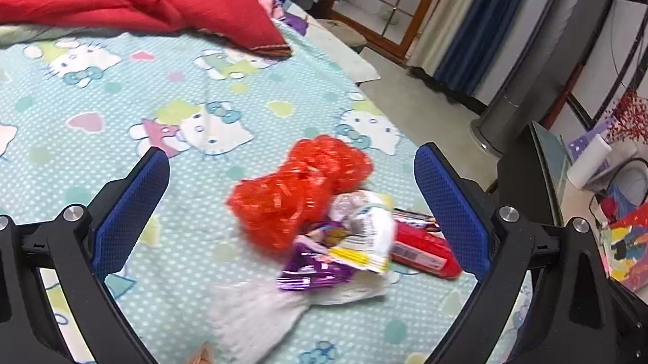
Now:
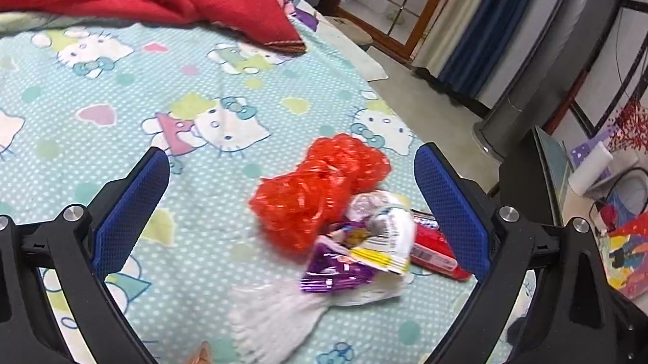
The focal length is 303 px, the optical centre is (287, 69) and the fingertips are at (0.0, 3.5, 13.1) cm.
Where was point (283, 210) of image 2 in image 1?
[258, 210]
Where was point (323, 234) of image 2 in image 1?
[302, 233]
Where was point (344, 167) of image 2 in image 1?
[324, 168]
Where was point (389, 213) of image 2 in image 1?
[368, 212]
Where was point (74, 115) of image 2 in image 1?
[65, 123]
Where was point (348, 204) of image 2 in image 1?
[329, 204]
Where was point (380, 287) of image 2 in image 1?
[361, 286]
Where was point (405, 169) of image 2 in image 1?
[392, 168]
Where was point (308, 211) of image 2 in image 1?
[285, 211]
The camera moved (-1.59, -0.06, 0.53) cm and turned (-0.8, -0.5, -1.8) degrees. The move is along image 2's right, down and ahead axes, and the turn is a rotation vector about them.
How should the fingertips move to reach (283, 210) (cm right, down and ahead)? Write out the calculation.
Same point in image 1: (258, 210)
Lens distortion: too large to triangulate
Depth by eye: about 16.5 cm
Right of the camera: about -0.3 cm
Down from the camera: about 8.3 cm
Offset = (right, down, depth) - fingertips = (-0.3, 8.3, 16.5) - (0.0, 3.5, 13.1) = (-0.3, 4.8, 3.4) cm
Between the fingers? no
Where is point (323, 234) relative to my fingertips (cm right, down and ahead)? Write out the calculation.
Same point in image 1: (302, 233)
Lens distortion: too large to triangulate
Depth by eye: about 18.1 cm
Right of the camera: about 2.4 cm
Down from the camera: about 11.1 cm
Offset = (right, down, depth) - fingertips = (2.4, 11.1, 18.1) - (0.0, 3.5, 13.1) = (2.4, 7.6, 5.0) cm
Between the fingers? no
